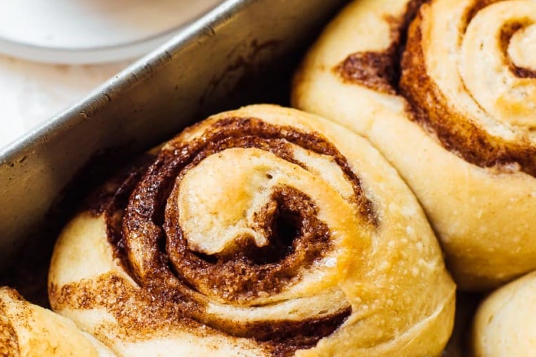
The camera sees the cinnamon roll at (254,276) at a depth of 0.393 m.
